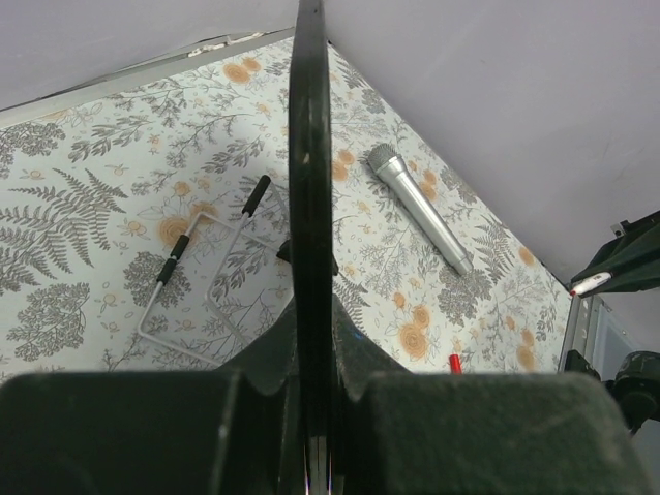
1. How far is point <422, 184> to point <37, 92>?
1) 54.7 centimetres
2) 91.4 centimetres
1) 54.7 centimetres
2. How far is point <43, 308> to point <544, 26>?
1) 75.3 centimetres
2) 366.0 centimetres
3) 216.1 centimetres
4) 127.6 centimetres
1) 75.3 centimetres
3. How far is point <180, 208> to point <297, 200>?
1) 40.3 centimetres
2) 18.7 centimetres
1) 40.3 centimetres
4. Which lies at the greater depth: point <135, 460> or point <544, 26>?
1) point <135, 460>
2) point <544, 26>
2) point <544, 26>
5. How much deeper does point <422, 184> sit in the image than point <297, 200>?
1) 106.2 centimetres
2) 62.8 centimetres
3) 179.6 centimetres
2) 62.8 centimetres
